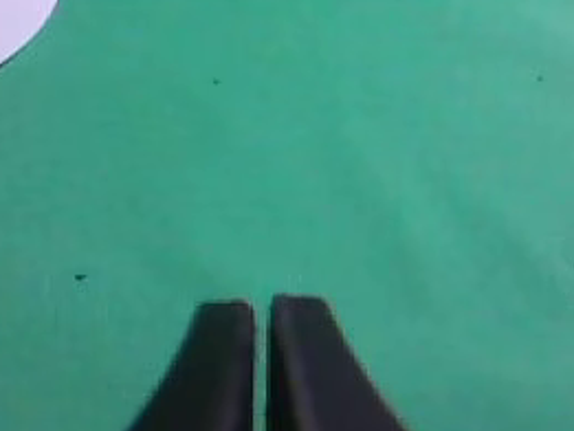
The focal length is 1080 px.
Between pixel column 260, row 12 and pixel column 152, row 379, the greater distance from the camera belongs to pixel column 260, row 12.
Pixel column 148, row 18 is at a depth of 31.0cm.
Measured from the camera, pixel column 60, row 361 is 23.9cm away.
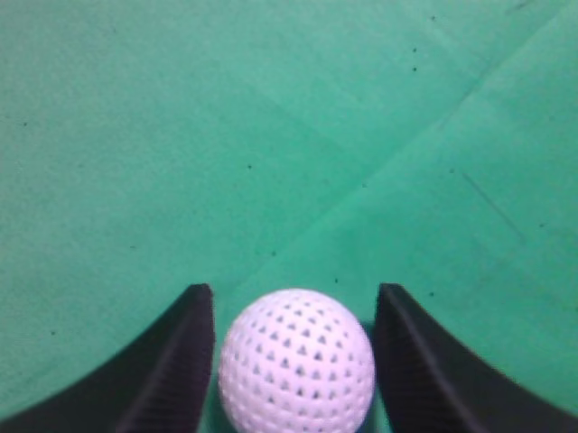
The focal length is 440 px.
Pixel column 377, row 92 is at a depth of 14.5cm.
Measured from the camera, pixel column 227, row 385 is 10.2cm away.
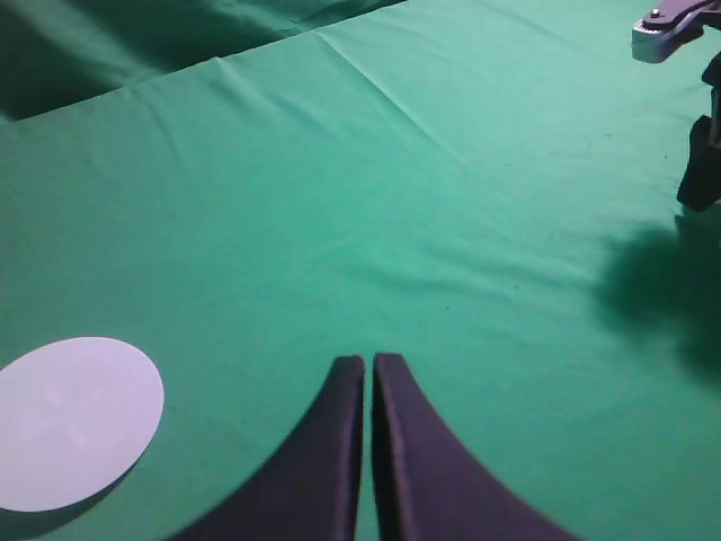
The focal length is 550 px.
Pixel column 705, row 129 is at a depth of 38.0cm.
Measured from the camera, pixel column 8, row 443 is 33.8cm away.
